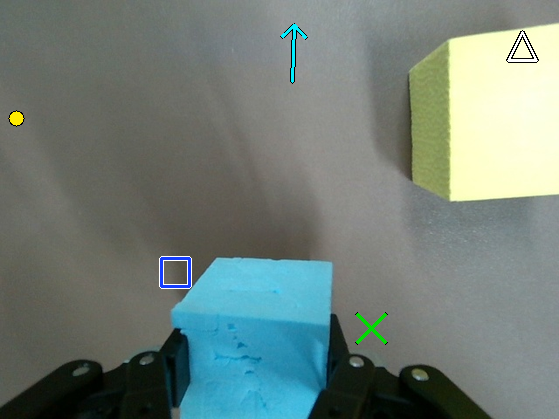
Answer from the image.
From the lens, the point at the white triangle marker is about 12 centimetres away.
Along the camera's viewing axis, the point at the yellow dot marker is 21 centimetres out.
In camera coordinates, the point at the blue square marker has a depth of 22 centimetres.
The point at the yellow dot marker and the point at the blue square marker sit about 14 centimetres from each other.
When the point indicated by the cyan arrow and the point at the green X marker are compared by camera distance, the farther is the point at the green X marker.
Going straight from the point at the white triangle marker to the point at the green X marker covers 16 centimetres.
